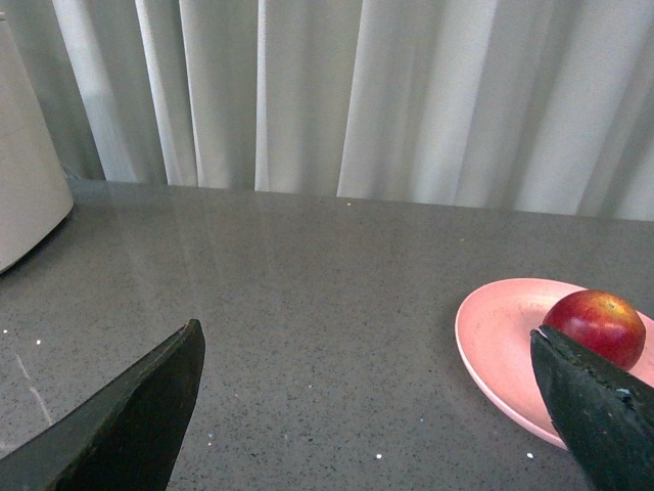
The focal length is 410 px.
If this image were rotated 180 degrees, which side of the gripper would the apple be on, left or right?
left
Suppose the left side of the image were blacked out. Would the apple be hidden?
no
To drag the plate at <498, 314> toward the centre of the photo, which way should it be pulled, right or left?
left
